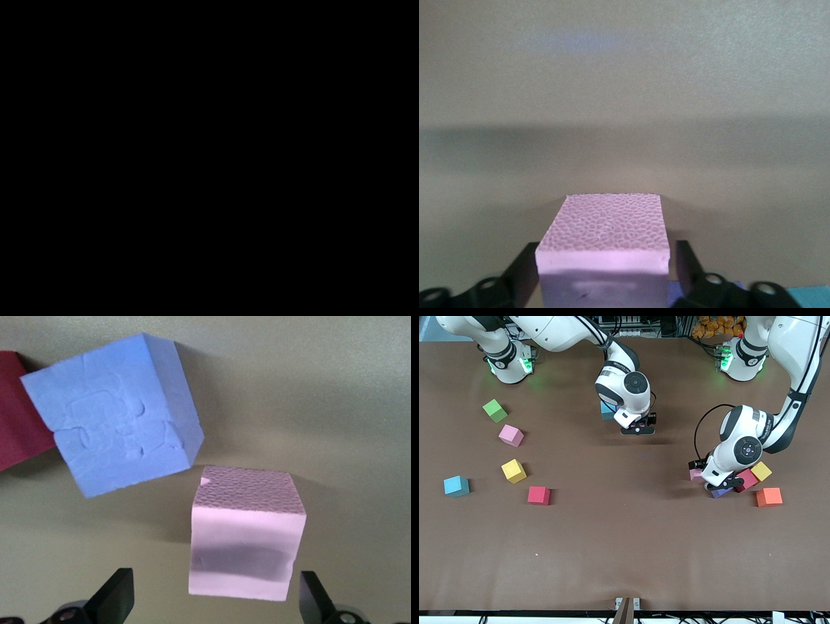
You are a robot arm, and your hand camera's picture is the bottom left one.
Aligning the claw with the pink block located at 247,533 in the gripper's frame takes 1.7 cm to the right and 3.4 cm up.
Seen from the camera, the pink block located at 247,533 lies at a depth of 15.1 cm.
